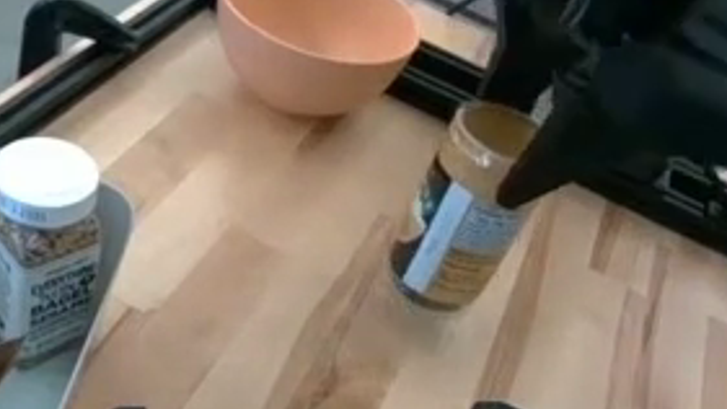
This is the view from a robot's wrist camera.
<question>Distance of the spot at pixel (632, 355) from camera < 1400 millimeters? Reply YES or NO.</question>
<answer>YES.</answer>
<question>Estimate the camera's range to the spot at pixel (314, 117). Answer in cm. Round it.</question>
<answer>64 centimeters.</answer>
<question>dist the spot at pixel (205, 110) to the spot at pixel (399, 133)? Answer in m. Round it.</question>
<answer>0.15 meters.</answer>
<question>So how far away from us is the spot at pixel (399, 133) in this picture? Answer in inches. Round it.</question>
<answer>26 inches.</answer>
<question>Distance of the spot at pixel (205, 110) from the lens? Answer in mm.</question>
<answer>605 millimeters.</answer>
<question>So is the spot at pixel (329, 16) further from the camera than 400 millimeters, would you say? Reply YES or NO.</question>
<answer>YES.</answer>
